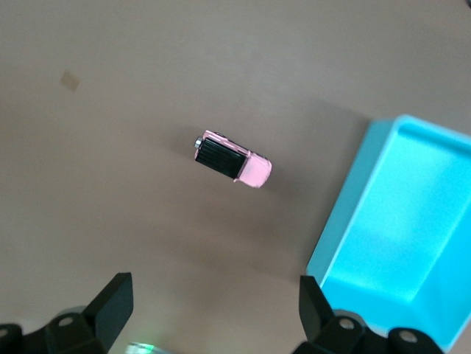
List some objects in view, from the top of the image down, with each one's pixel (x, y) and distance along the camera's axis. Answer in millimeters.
- pink toy car: [215, 151]; 432 mm
- blue plastic bin: [393, 250]; 526 mm

